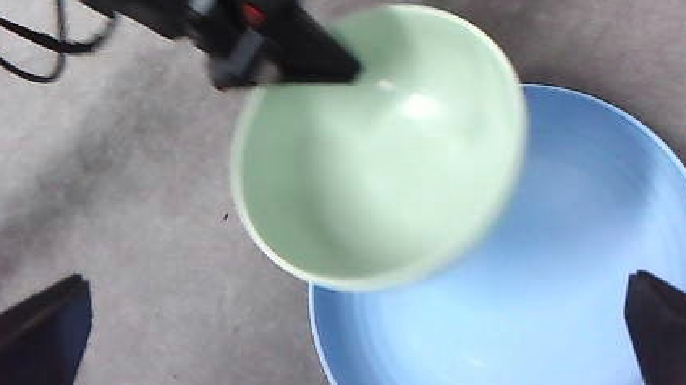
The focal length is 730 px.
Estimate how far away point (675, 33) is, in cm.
40.4
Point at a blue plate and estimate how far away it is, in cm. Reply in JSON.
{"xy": [491, 371], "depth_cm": 35.3}
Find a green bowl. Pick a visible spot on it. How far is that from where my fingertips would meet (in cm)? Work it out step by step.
Where the fingertips would meet: at (363, 297), depth ≈ 12.3 cm
Green bowl: at (371, 180), depth ≈ 37.6 cm
Forward = object depth - fingertip depth = 37.6 - 12.3 = 25.3 cm
Right of the fingertips ≈ 0.6 cm
Down from the fingertips ≈ 0.0 cm
Total distance = √(forward² + right² + down²) = √(25.3² + 0.6² + 0.0²) = 25.3 cm
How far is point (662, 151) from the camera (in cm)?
34.7
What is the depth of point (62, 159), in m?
0.56
